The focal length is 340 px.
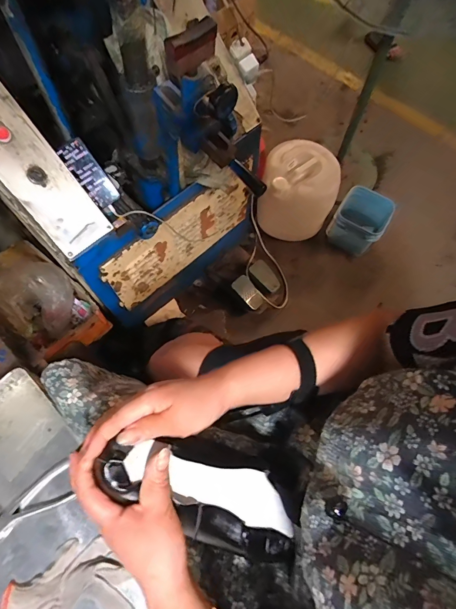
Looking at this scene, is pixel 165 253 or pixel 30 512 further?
pixel 165 253

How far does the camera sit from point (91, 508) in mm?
311

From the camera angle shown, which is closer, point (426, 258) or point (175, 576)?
point (175, 576)

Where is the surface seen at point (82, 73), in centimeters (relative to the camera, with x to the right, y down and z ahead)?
(-33.8, -53.7, 78.5)

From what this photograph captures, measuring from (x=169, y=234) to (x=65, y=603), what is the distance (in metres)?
0.798

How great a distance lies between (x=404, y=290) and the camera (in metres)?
1.626

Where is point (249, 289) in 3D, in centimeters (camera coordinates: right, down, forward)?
(8.8, -6.0, 135.2)

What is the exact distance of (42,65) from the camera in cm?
64.5

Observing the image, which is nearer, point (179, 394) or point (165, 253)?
point (179, 394)

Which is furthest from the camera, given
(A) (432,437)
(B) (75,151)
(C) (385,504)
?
(B) (75,151)

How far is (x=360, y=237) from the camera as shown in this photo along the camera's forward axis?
57.75 inches

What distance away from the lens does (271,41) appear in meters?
2.153

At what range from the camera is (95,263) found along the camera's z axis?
83.3cm

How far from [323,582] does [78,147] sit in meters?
0.893

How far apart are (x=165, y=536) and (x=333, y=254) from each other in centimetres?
144.4

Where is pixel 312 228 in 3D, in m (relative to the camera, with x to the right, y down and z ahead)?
(0.371, -0.333, 1.484)

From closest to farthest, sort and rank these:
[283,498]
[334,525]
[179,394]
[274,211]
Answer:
[334,525] → [179,394] → [283,498] → [274,211]

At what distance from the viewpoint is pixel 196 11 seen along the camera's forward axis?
0.806 metres

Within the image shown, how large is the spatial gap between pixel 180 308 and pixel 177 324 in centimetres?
31.7

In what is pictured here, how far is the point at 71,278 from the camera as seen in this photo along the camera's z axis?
102.3cm

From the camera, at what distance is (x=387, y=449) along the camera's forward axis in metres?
0.256

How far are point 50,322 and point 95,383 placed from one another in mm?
663

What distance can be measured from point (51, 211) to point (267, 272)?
0.866 m
